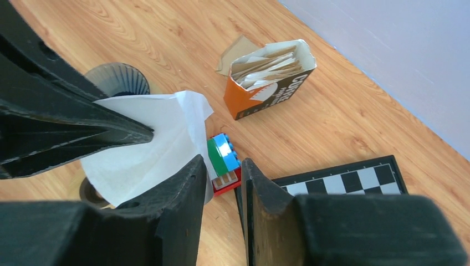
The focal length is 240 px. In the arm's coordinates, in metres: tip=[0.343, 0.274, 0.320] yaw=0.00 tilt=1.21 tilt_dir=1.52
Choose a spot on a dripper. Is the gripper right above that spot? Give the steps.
Dripper: pixel (119, 80)
Spot straight below the gripper: (207, 195)
Offset right in the image ≈ -0.133 m
Offset up in the image ≈ 0.146 m
Image right, in the arm's axes = (cos(yaw), sin(yaw)) = (cos(0.00), sin(0.00)) = (1.000, 0.000)
Image up, in the arm's axes = (-sin(yaw), cos(yaw)) = (0.000, 1.000)
Move = offset right × image right + offset up × image up = -0.133 × (1.000, 0.000) + 0.146 × (0.000, 1.000) = (-0.133, 0.146) m
Goal = tip + move = (0.343, 0.274) + (-0.133, 0.146) = (0.210, 0.420) m
Distance to move = √((-0.133)² + 0.146²) = 0.197 m
Lined up (within 0.02 m)? 0.197 ≥ 0.02, so no
